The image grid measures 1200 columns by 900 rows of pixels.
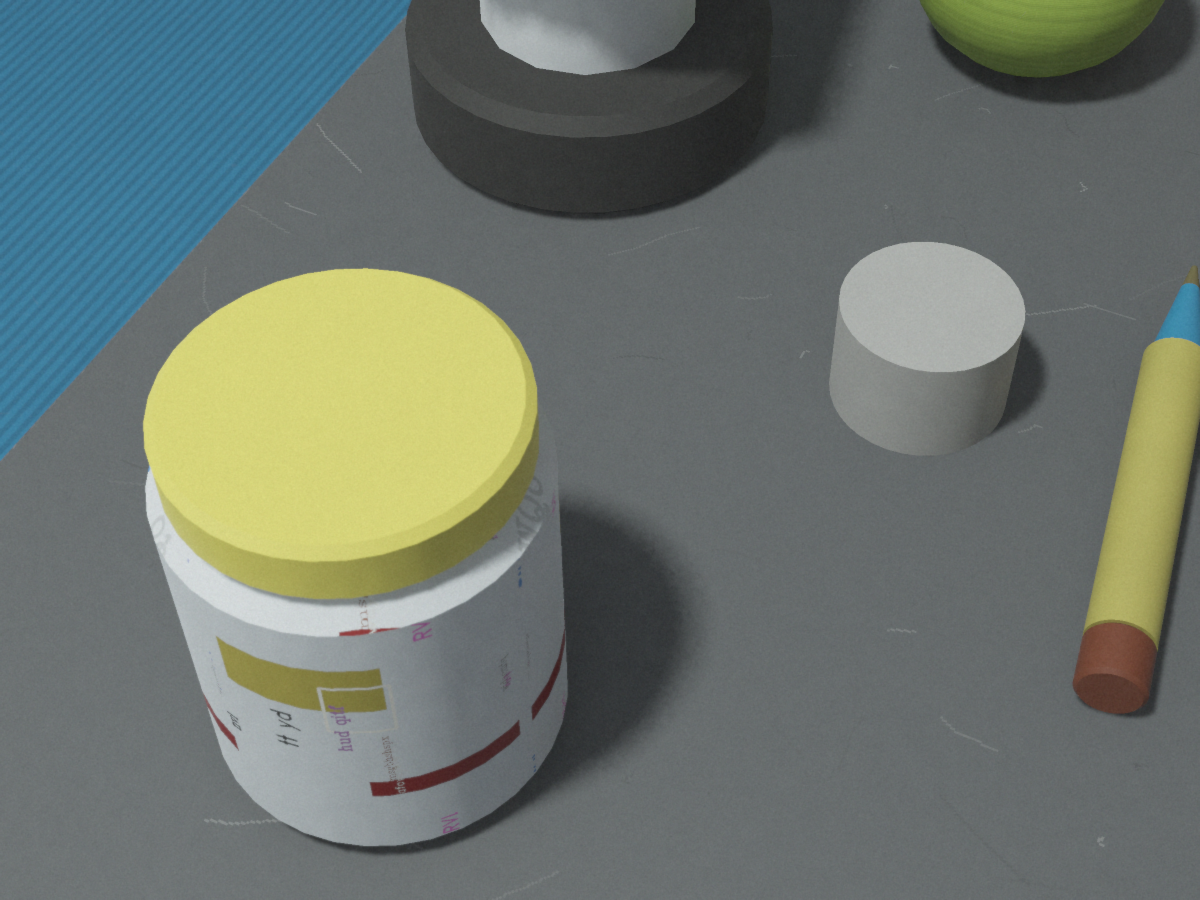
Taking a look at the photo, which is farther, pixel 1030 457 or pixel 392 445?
pixel 1030 457

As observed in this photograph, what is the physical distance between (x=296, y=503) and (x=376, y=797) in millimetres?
78

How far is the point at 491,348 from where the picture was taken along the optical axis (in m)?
0.348

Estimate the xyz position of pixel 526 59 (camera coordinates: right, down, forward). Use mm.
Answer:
(-20, -108, 512)

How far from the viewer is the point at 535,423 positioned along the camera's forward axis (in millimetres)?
340

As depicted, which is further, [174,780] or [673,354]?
[673,354]

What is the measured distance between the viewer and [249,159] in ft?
6.387

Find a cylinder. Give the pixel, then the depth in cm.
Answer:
[925, 347], 44.6 cm

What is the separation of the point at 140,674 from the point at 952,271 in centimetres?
22.0

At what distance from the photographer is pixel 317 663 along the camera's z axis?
33.7 centimetres

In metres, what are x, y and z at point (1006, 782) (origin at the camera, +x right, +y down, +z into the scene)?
(0.088, 0.072, 0.403)

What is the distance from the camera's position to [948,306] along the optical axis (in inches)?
17.92

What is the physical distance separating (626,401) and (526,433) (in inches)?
5.63

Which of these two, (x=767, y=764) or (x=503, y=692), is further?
(x=767, y=764)

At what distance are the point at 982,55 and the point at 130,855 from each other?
32.7 cm

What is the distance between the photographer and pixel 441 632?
33.7cm

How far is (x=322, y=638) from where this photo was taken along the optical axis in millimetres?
331

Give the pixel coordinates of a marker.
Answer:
[1144,517]

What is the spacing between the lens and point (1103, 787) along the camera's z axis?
0.402 meters
